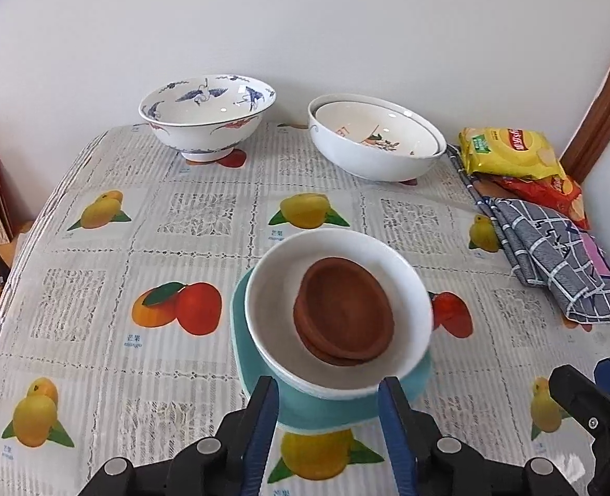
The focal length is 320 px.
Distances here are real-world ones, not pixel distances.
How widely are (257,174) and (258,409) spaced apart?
342 millimetres

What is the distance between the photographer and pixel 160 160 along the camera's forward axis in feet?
1.319

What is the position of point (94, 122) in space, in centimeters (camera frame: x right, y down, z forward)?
(-37.9, -24.4, 45.6)

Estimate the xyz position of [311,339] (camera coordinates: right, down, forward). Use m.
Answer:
(0.003, 0.055, 0.187)

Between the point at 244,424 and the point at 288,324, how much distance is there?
0.114 metres

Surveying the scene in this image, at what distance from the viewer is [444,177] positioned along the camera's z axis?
1.539 ft

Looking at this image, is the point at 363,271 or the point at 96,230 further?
the point at 96,230

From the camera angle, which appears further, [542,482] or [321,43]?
[321,43]

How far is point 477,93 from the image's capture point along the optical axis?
482 mm

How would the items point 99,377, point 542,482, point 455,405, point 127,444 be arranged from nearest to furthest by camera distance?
point 542,482, point 127,444, point 99,377, point 455,405

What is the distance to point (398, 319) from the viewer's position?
215 millimetres

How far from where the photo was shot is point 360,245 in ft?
0.769

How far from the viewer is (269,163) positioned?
41.7cm

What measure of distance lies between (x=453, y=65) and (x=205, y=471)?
0.607 metres

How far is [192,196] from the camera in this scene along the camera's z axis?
1.167ft

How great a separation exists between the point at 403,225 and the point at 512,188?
26.9 cm

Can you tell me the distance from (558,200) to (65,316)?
703 millimetres

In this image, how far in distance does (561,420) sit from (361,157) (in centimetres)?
37.7

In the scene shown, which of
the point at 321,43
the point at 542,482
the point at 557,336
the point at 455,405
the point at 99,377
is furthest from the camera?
the point at 321,43

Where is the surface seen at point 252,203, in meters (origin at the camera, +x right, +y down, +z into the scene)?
(-0.059, -0.051, 0.355)

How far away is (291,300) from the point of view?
0.205 metres

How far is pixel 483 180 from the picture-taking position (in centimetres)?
47.8

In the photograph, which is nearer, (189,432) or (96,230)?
(189,432)
